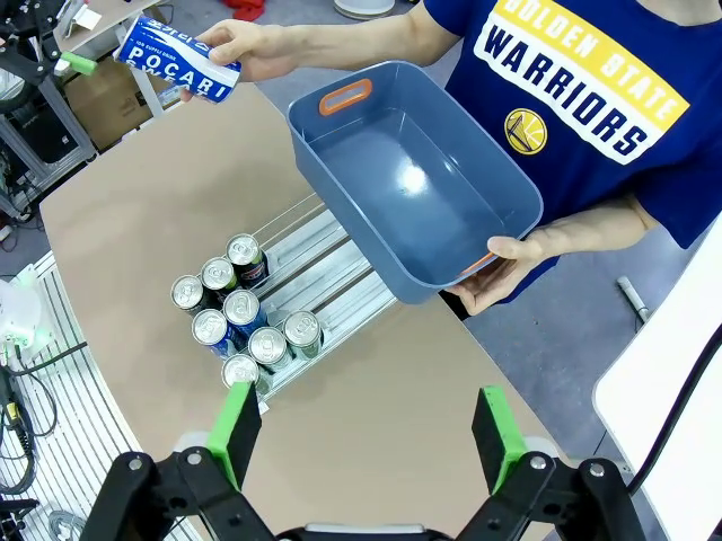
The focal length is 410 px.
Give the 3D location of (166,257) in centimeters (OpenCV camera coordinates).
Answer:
(-37.0, -4.2, 71.5)

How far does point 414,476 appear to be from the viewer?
616mm

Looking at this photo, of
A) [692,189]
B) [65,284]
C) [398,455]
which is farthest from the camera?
[65,284]

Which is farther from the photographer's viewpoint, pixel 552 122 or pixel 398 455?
pixel 398 455

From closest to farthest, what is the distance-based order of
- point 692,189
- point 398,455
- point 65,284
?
1. point 692,189
2. point 398,455
3. point 65,284

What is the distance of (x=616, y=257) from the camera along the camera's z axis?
5.981 ft

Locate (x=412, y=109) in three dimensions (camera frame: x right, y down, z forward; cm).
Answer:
(7.3, -23.7, 53.0)

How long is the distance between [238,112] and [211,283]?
471 millimetres

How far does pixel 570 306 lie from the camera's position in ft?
5.693

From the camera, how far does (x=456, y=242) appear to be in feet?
1.635

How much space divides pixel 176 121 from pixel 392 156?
0.581 metres

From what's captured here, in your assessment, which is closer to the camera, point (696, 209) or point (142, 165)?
point (696, 209)

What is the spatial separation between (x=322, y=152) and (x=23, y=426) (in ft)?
2.972

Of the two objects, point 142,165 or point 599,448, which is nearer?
point 142,165

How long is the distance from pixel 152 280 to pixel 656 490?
44.38 inches

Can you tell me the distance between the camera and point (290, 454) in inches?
24.27

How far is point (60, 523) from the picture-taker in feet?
2.011

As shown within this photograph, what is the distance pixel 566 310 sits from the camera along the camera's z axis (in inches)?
68.02

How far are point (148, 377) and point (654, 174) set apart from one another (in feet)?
2.788

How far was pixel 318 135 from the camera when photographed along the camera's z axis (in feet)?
1.694

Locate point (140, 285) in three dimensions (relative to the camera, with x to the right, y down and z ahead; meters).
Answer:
(-0.417, 0.011, 0.693)

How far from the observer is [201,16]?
7.125 feet

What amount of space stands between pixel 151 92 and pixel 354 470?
1864mm
